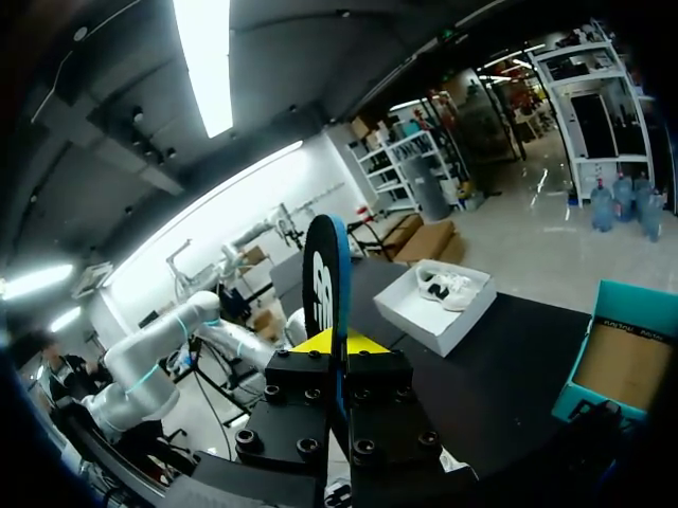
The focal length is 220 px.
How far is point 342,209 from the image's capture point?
17.087 ft

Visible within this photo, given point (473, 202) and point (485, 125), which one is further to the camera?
point (485, 125)

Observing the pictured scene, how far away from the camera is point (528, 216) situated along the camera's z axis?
204.6cm

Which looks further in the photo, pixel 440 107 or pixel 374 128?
pixel 374 128

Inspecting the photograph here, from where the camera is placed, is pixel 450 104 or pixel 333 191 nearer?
pixel 450 104

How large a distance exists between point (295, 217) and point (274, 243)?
2.430 feet

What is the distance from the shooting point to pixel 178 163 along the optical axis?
11.111 feet

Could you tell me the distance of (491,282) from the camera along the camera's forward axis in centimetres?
59.8

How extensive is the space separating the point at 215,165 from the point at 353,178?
10.548ft

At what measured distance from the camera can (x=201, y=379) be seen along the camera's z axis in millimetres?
2521

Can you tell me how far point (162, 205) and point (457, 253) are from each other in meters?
5.56

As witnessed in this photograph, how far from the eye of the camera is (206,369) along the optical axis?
8.602 ft

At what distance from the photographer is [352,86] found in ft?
12.16

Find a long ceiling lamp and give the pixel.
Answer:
(200, 57)

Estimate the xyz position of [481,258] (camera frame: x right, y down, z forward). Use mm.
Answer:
(1483, 99, 2035)

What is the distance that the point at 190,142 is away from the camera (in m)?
3.04

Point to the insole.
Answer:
(325, 274)

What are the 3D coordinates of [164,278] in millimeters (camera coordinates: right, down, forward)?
(-4037, 677, 3948)

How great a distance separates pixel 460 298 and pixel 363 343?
2.301ft
